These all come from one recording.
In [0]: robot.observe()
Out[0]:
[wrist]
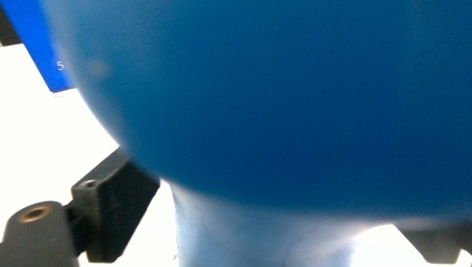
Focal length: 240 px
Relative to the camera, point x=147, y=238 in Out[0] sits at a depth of 15.3 cm.
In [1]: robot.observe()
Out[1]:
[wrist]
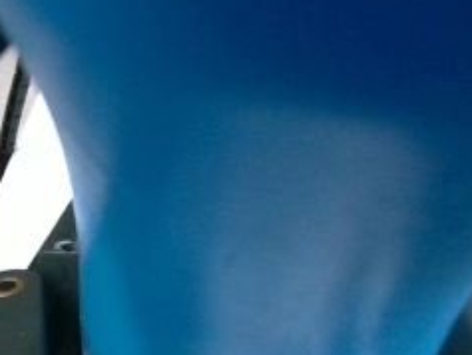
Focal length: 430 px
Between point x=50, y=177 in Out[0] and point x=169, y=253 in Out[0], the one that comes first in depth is point x=169, y=253 in Out[0].
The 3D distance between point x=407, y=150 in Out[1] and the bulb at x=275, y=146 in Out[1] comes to 1.2 cm.
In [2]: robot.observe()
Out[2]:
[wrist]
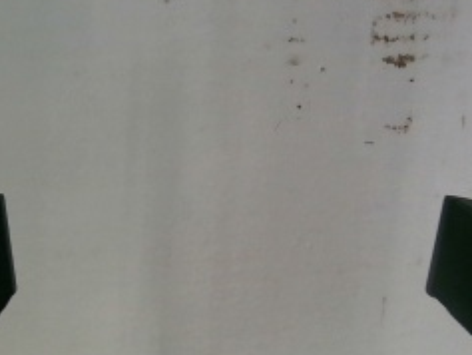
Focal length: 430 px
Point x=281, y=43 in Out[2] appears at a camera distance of 21.8 cm.
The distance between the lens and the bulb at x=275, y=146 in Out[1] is 4.2 cm.
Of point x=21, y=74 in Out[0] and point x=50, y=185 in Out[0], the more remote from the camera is point x=21, y=74 in Out[0].
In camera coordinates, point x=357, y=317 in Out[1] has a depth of 5.8 cm.
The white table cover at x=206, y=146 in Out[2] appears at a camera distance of 21.6 cm.
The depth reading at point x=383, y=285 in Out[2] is 24.2 cm.
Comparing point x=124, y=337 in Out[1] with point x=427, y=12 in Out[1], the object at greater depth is point x=124, y=337 in Out[1].
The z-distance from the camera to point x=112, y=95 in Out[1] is 4.0 cm.
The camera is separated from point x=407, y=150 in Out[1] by 4.2 cm.
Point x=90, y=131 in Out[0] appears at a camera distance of 23.2 cm.
